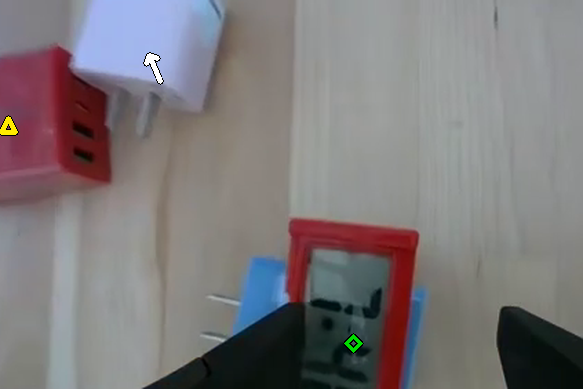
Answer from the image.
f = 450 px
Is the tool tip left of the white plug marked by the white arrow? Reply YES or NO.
NO
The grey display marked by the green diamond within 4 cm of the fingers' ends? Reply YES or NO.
YES
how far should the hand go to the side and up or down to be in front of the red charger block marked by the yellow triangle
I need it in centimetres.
12.9 left / 4.3 up
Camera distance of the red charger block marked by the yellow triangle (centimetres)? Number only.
15.1
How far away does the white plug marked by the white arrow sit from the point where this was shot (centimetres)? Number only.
14.7
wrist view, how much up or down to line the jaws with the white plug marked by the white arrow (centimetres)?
6.5 up
